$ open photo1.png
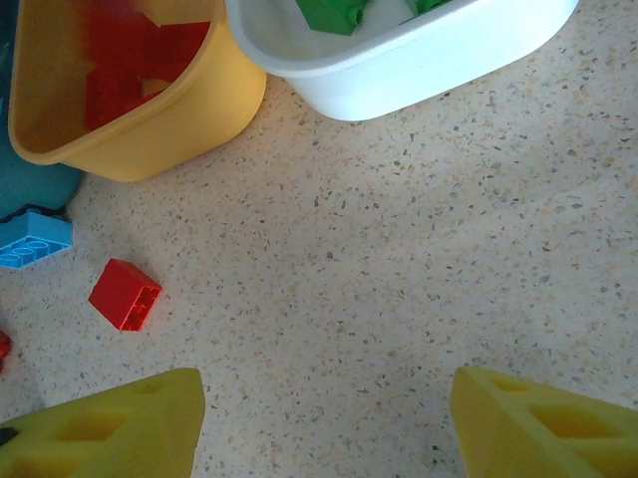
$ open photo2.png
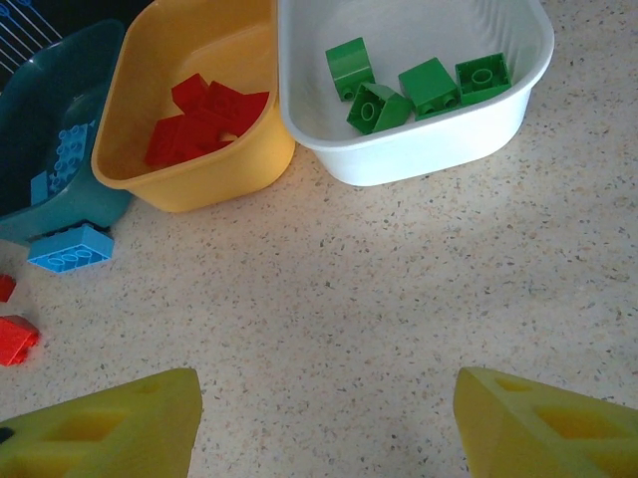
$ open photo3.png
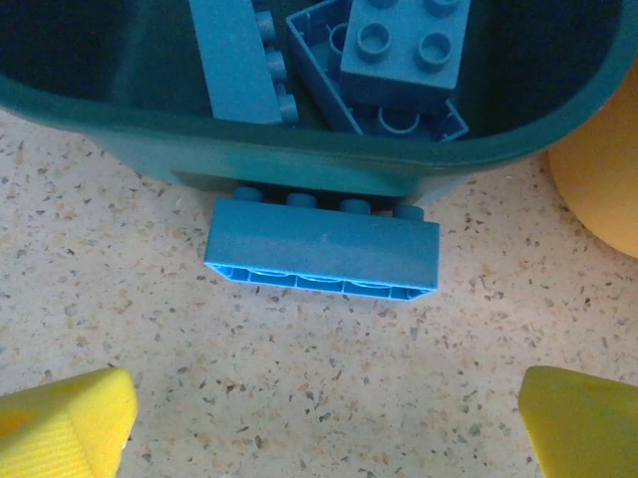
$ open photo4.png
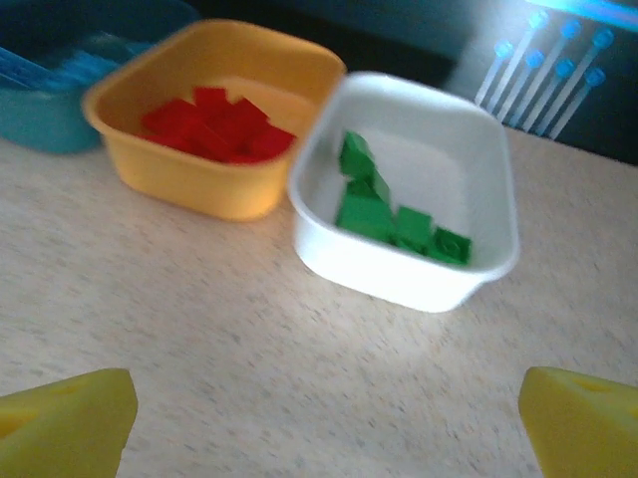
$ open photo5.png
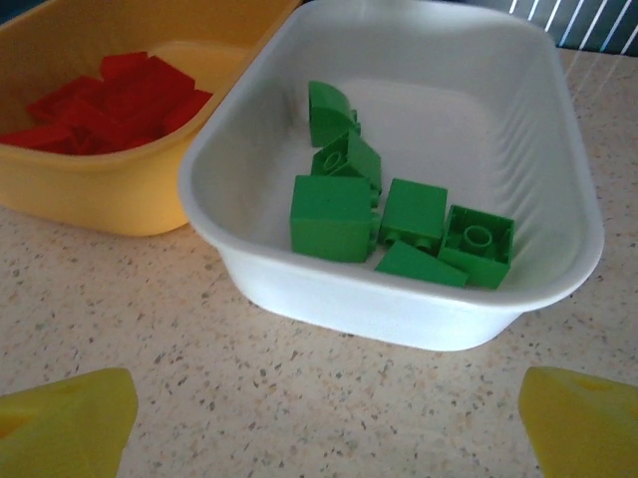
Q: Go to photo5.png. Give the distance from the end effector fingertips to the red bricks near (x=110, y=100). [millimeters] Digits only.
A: 214
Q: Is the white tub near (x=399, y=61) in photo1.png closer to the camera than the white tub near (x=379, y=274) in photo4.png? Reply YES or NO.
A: YES.
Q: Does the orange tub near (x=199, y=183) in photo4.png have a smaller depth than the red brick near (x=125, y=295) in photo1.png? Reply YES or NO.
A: NO.
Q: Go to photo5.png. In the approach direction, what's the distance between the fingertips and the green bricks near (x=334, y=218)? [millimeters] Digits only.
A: 103
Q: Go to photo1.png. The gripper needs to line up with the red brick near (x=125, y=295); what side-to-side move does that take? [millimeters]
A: left by 121
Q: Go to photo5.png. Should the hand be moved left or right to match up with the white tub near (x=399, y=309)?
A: right
